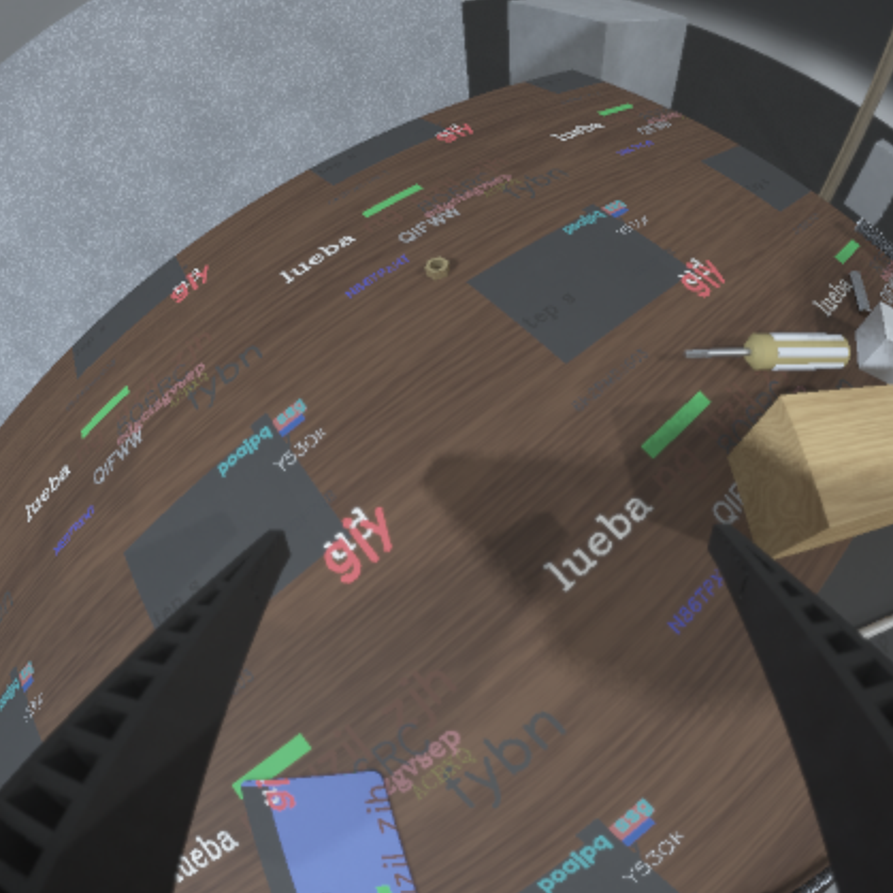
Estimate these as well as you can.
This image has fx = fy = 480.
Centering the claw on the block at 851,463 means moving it ten centimetres to the right and two centimetres up.
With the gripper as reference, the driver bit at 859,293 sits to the right.
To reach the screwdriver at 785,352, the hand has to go right.
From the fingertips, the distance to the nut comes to fifteen centimetres.
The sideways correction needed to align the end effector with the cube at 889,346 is eighteen centimetres to the right.
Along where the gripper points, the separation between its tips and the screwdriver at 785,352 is eight centimetres.
